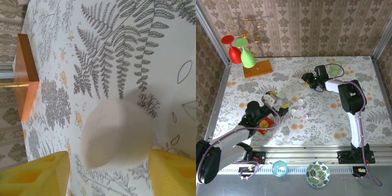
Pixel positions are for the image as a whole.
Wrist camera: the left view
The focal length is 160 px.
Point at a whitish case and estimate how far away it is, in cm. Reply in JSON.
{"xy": [116, 139], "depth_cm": 9.2}
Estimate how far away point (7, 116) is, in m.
0.62
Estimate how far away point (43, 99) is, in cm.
29.8
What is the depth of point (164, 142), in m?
0.09
